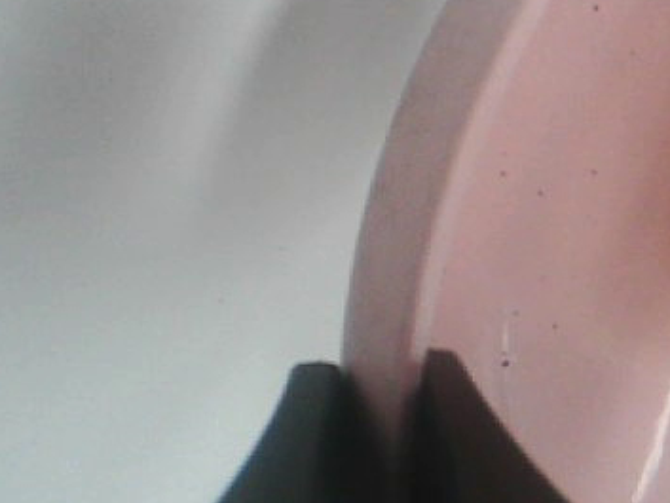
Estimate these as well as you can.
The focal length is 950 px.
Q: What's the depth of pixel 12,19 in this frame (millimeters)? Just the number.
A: 200
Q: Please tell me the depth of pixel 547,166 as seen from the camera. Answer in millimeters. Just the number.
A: 145
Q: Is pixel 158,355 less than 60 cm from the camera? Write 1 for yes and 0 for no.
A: 1
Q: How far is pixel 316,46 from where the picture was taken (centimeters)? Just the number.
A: 24.4
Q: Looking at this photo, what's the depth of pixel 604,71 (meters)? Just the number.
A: 0.146
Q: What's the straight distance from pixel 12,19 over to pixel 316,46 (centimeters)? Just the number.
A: 7.7
